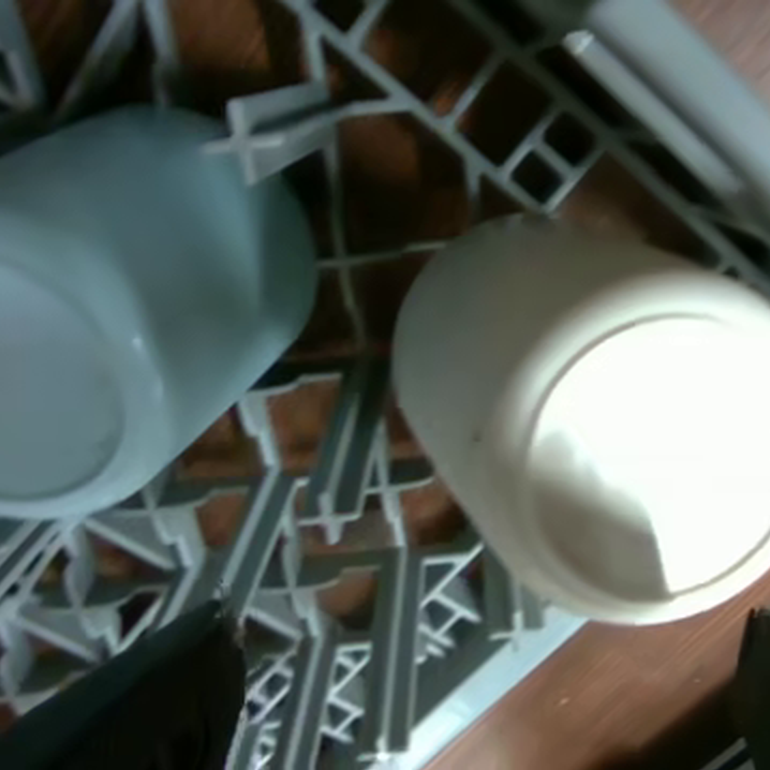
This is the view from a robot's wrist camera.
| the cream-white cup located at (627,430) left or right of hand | right |
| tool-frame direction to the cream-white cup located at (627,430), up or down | up |
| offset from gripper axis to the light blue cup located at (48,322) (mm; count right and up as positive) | -71, 34 |
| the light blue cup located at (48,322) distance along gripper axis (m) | 0.033 |
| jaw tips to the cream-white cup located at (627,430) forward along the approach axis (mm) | 23 |
